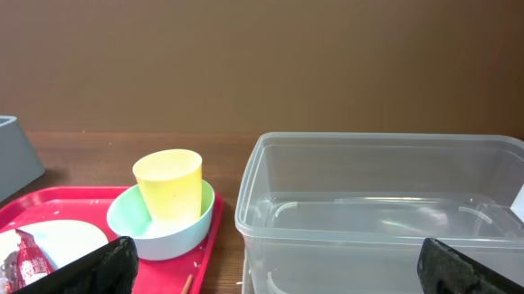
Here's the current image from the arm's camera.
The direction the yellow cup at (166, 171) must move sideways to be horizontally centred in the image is right.
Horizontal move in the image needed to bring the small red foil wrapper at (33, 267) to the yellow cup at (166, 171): right.
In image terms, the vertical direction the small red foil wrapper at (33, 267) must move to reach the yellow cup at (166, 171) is up.
